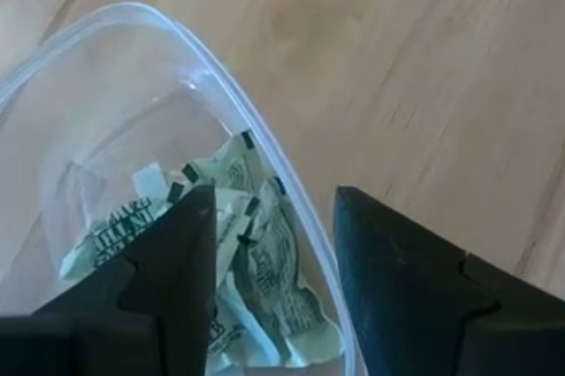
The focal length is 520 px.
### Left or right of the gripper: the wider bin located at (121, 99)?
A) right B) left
B

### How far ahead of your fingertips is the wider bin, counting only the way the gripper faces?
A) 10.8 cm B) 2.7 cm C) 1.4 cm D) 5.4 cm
A

